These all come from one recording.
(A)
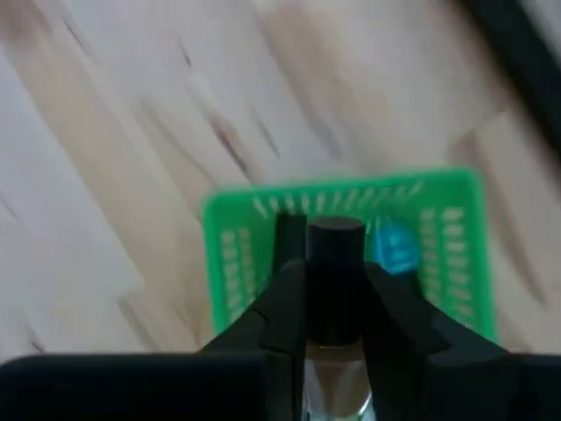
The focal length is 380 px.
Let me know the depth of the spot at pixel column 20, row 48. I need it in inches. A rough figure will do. Around 9 inches.
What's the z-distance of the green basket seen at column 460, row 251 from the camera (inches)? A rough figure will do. I'd say 6 inches.
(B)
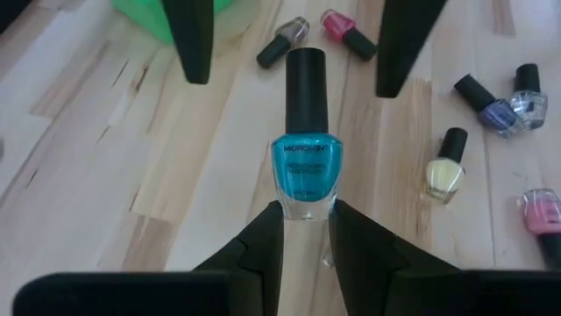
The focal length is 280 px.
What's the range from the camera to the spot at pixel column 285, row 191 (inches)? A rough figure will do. Maybe 4 inches.
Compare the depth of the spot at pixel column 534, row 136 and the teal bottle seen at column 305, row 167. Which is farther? I think the spot at pixel column 534, row 136.
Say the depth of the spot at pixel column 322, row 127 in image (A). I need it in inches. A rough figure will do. I'd say 8 inches.
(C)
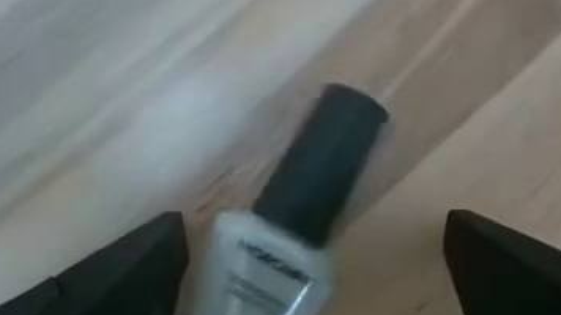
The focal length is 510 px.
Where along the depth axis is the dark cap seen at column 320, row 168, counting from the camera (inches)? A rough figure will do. 4 inches, roughly.
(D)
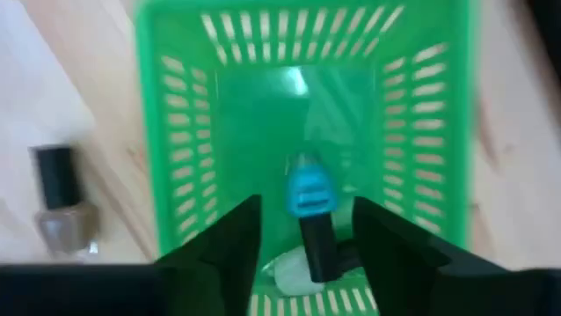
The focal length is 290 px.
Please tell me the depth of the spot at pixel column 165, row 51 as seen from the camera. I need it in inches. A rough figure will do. 4 inches.
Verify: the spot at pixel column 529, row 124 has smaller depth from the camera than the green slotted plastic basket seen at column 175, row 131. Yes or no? no
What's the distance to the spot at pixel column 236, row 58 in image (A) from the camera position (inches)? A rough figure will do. Approximately 8 inches.
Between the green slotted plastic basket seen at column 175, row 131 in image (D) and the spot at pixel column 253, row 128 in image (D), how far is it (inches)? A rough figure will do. Roughly 2 inches in a straight line.
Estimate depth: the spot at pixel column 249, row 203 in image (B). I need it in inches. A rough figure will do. Roughly 8 inches.
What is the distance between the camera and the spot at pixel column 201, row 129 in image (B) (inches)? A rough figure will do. 9 inches or so.
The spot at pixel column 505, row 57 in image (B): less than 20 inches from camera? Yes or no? yes
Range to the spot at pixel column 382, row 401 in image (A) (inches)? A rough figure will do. Somewhere near 3 inches.
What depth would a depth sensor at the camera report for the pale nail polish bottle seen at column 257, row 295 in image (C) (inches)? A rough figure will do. Close to 4 inches.
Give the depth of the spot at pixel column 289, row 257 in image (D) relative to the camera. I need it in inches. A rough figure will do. It's roughly 6 inches from the lens.
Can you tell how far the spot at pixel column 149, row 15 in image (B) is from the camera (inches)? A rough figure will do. 9 inches, roughly.
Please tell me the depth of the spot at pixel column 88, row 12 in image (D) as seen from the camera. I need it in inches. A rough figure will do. It's 6 inches away.
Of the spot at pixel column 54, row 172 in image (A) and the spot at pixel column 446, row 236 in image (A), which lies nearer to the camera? The spot at pixel column 446, row 236 in image (A) is closer to the camera.
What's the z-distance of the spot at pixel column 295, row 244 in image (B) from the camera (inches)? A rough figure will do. Roughly 8 inches from the viewpoint.
